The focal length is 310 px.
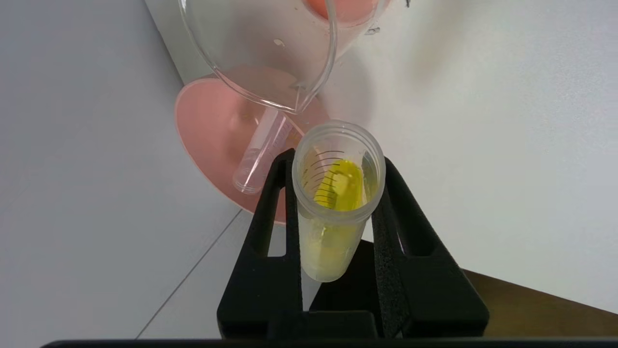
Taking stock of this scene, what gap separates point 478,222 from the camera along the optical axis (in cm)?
29.2

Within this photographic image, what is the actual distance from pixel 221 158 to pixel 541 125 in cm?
27.0

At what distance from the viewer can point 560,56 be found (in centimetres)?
18.0

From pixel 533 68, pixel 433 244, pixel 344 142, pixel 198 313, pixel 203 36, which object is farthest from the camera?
pixel 198 313

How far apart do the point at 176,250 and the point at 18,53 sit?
249 mm

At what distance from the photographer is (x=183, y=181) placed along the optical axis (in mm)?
377

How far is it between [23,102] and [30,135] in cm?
2.5

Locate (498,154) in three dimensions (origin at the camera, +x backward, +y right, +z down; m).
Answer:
(-0.238, 0.148, -0.013)

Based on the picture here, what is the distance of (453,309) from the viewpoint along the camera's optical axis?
64 millimetres

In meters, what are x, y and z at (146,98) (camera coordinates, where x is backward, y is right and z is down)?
(-0.316, -0.163, -0.075)

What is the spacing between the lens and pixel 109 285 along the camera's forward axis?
0.317m

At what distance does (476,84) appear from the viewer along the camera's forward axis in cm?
21.1

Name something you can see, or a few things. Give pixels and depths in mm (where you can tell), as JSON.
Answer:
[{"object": "clear beaker", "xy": [270, 53]}, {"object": "pink bowl", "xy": [208, 130], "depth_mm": 302}, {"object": "empty clear tube", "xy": [263, 150]}]

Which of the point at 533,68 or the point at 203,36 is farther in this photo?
the point at 533,68

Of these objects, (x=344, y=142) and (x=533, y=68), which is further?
(x=533, y=68)

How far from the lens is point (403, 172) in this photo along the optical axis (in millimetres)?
294

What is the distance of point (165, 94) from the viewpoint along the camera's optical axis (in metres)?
0.336

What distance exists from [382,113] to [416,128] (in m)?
0.031
